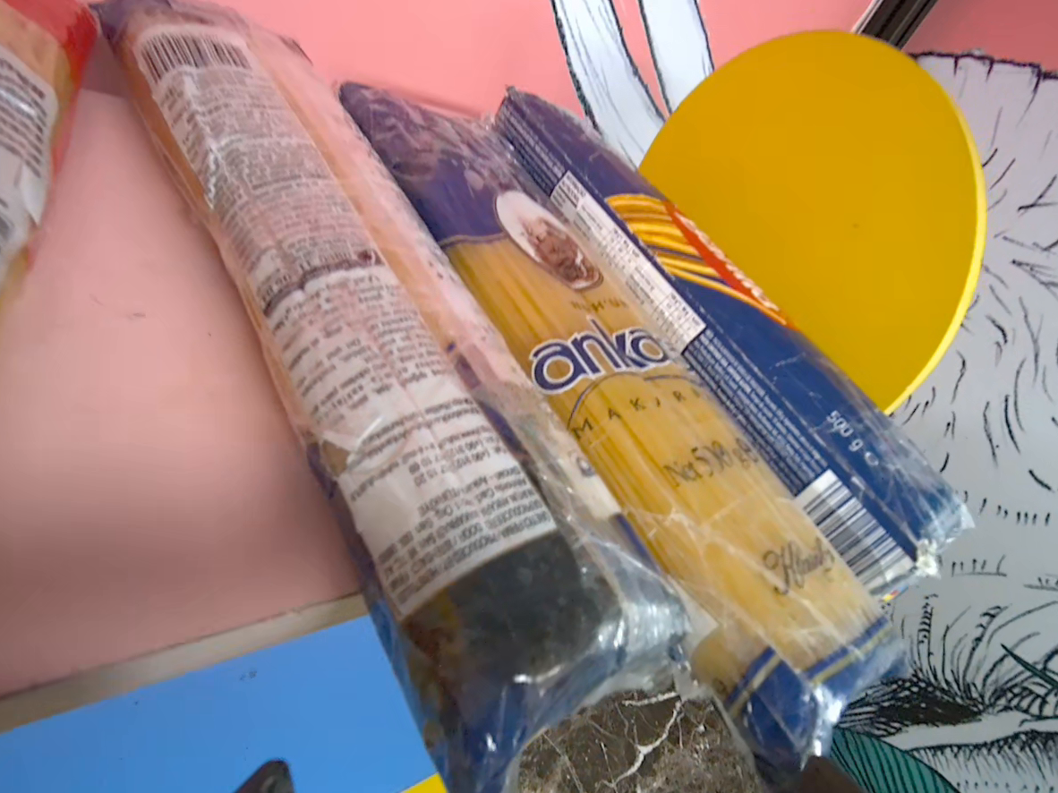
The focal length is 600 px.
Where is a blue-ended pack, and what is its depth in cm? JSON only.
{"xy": [876, 498], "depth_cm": 20.6}
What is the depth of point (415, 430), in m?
0.126
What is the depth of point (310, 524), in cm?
14.0
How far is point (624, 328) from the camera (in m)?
0.200
